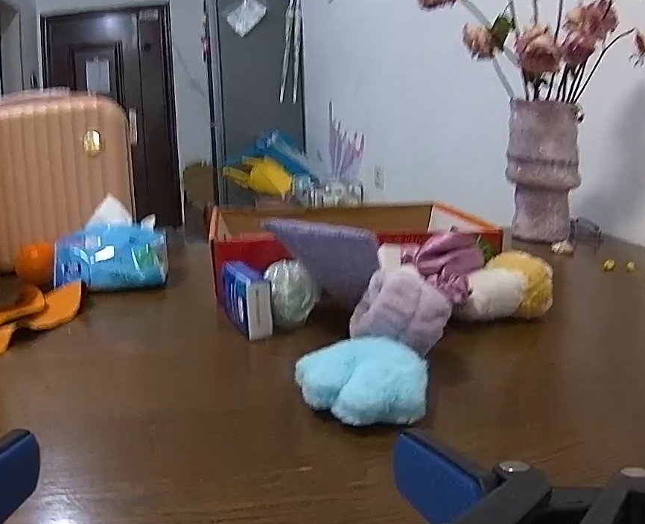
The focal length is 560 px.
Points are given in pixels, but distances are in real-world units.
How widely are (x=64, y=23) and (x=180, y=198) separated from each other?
1.971 m

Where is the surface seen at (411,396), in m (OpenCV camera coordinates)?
(0.057, 0.082, 0.336)

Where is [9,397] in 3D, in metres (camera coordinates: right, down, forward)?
(-0.231, 0.101, 0.360)

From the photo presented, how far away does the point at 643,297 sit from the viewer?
60.7 centimetres

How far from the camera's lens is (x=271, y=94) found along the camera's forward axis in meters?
3.260

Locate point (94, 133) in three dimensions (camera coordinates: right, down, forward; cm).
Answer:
(-29.8, -17.6, 68.5)

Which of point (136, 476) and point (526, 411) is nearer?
point (136, 476)

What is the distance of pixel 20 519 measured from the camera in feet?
0.757

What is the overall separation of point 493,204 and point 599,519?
1468 mm

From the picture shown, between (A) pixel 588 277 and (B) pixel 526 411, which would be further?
(A) pixel 588 277

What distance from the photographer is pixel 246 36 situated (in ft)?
10.296

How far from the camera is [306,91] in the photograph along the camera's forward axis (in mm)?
3222

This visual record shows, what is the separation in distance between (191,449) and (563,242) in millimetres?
716

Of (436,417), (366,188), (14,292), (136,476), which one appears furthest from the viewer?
(366,188)

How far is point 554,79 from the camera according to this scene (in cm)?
85.9

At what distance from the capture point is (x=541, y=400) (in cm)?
37.4

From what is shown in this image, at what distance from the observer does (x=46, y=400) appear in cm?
35.9

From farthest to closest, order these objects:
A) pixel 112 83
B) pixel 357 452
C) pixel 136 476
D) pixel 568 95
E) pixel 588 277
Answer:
pixel 112 83 → pixel 568 95 → pixel 588 277 → pixel 357 452 → pixel 136 476

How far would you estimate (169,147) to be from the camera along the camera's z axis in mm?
4794

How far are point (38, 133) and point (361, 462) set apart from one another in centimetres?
60.8

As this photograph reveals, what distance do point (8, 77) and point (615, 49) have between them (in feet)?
13.314

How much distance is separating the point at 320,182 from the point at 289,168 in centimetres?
25.0

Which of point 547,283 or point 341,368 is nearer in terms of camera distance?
point 341,368
